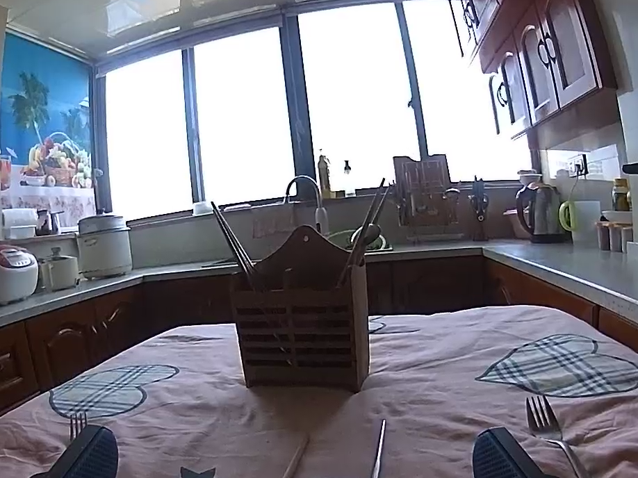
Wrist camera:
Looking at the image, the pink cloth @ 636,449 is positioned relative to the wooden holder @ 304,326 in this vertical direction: down.
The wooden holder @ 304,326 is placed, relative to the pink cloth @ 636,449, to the left in this shot.
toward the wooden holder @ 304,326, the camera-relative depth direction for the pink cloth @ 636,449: farther
